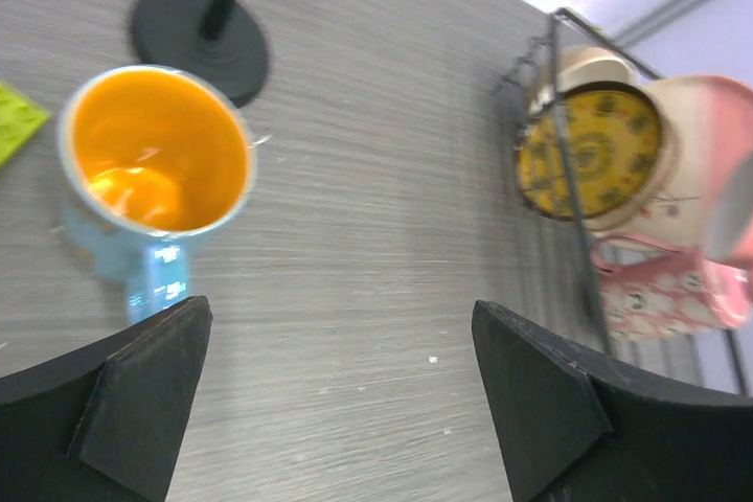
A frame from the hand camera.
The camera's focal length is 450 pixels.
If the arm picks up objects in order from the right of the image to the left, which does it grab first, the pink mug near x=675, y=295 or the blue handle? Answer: the pink mug
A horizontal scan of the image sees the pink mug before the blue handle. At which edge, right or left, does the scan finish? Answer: left
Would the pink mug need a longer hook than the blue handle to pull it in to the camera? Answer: yes
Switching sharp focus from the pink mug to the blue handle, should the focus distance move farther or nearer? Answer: nearer
